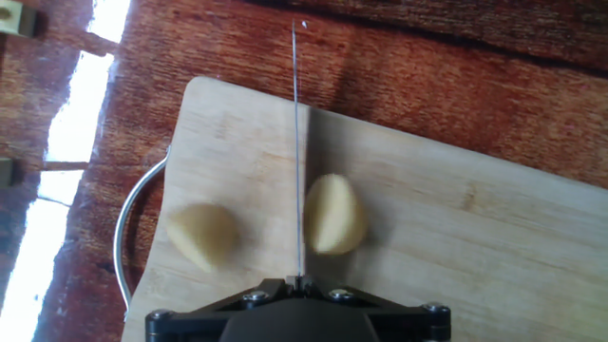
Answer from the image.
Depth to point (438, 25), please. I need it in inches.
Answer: I'd estimate 11.7 in.
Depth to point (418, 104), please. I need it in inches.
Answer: I'd estimate 11.8 in.
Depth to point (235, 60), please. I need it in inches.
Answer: I'd estimate 12.0 in.
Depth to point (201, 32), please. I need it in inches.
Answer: I'd estimate 12.0 in.
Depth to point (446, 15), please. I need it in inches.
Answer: I'd estimate 11.6 in.
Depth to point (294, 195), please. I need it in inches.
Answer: I'd estimate 11.5 in.
